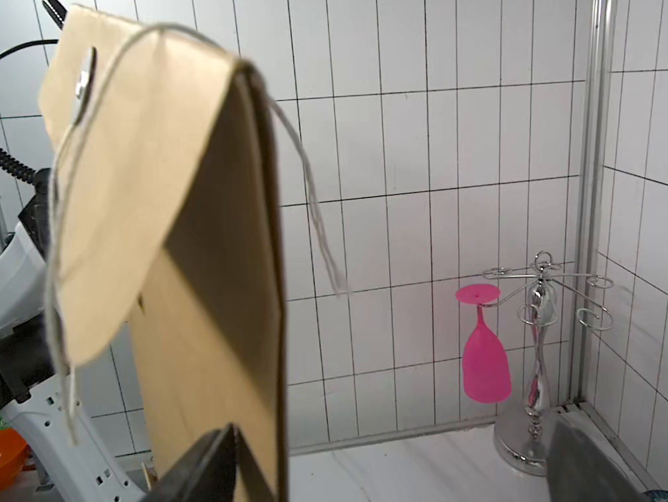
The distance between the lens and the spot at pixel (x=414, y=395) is 36.6 in.
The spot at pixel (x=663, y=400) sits 26.5 in from the camera.
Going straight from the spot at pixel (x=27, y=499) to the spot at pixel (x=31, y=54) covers 27.2 in.
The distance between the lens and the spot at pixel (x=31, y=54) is 27.5 in.
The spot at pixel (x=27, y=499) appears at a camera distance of 34.6 in.
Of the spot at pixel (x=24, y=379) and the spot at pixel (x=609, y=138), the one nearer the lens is the spot at pixel (x=24, y=379).
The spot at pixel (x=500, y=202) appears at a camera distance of 31.5 in.
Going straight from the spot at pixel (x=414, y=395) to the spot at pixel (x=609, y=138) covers 23.7 in.
